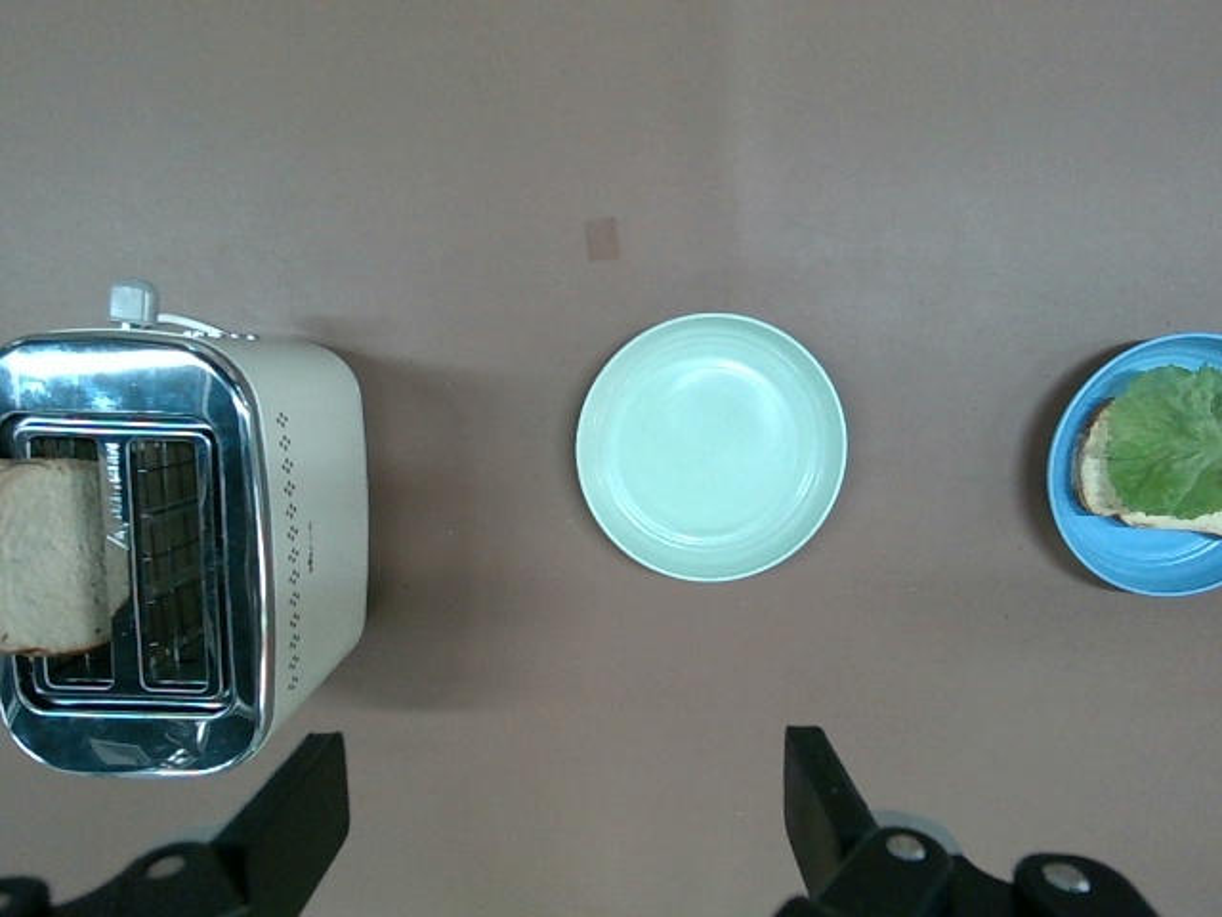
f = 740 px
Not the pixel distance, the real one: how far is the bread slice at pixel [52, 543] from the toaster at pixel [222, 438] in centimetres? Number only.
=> 10.0
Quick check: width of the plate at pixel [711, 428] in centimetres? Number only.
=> 19.9
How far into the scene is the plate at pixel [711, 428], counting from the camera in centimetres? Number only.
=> 55.6
